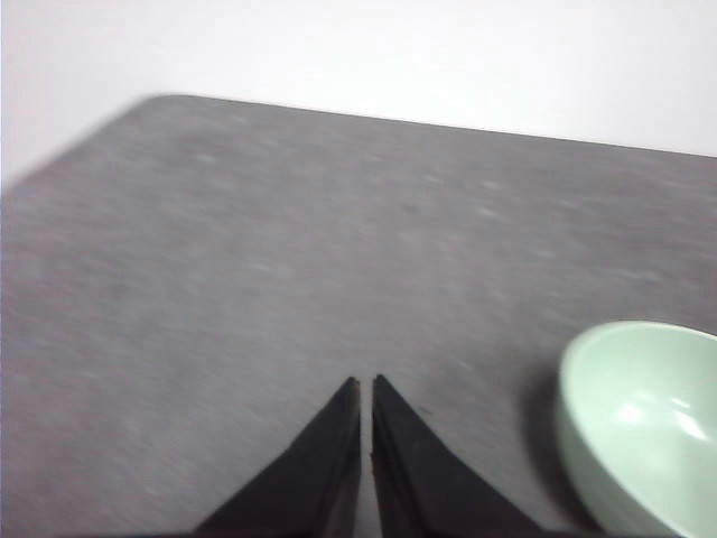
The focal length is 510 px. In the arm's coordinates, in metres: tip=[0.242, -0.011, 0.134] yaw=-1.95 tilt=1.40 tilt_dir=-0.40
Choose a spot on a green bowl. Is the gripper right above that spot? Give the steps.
Green bowl: at (644, 420)
Spot straight below the gripper: below the image
Error right in the image ≈ 0.158 m
Error up in the image ≈ 0.101 m
Image right, in the arm's axes = (cos(yaw), sin(yaw)) = (cos(-1.95), sin(-1.95)) = (-0.370, -0.929)
Image up, in the arm's axes = (-sin(yaw), cos(yaw)) = (0.929, -0.370)
Move = error right × image right + error up × image up = 0.158 × (-0.370, -0.929) + 0.101 × (0.929, -0.370) = (0.035, -0.184) m
Goal = tip + move = (0.242, -0.011) + (0.035, -0.184) = (0.277, -0.195) m
Length of the move = √(0.035² + (-0.184)²) = 0.187 m
Lined up (within 0.02 m)? 0.187 ≥ 0.02, so no
